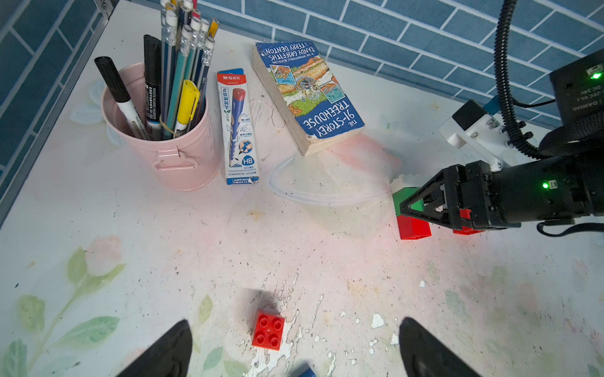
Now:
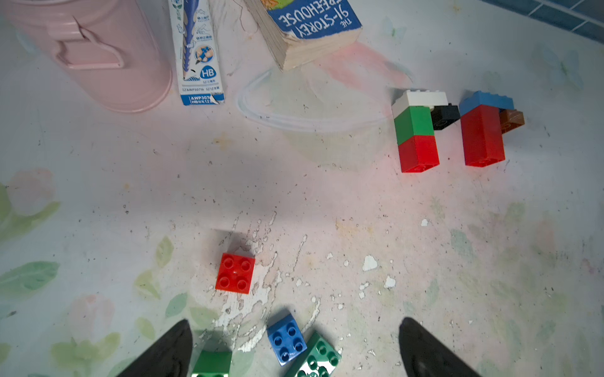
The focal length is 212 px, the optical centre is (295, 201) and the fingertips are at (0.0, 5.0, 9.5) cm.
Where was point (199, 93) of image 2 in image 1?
[241, 176]
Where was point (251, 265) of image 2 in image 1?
[281, 324]
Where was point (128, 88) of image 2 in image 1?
[191, 177]
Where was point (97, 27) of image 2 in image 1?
[187, 148]
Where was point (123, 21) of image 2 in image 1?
[203, 141]
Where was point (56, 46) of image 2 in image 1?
[157, 160]
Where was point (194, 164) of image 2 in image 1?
[233, 232]
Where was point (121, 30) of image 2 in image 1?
[200, 147]
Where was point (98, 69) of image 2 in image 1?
[178, 169]
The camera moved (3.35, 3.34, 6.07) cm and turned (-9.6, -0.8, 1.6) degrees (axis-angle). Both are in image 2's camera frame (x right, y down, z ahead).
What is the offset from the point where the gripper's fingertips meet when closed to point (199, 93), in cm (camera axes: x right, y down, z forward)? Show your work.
In image 1: (241, 176)
Lens distortion: small, but non-square pixels can throw off triangulation
Depth ≈ 24.6 cm
Right of the camera ≈ -11.1 cm
Down from the camera ≈ -11.8 cm
From the fingertips = (right, down, depth) - fingertips = (-11.1, -11.8, 24.6) - (0.0, 5.0, 9.5) = (-11.1, -16.8, 15.1) cm
Would the fingertips close on that exact spot? no
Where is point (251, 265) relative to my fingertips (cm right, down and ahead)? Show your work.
In image 1: (281, 324)
Lens distortion: small
Corrected for the turn = (281, 324) rotated by (9.6, 0.8, -1.6) degrees = (288, 281)
Shift in x = 288 - 251 = 37 px
Pixels from centre = 288 - 295 = -7 px
Depth = (focal length * move right - pixels from centre * move ahead) / shift = (212 * 3.35 - (-7) * 6.07) / 37 = (710.2 - (-42.49)) / 37 = 752.69 / 37 = 20.3 cm
Right of the camera ≈ -4.2 cm
Down from the camera ≈ 5.7 cm
From the fingertips = (right, down, depth) - fingertips = (-4.2, 5.7, 20.3) - (0.0, 5.0, 9.5) = (-4.2, 0.7, 10.8) cm
Would the fingertips close on that exact spot? no
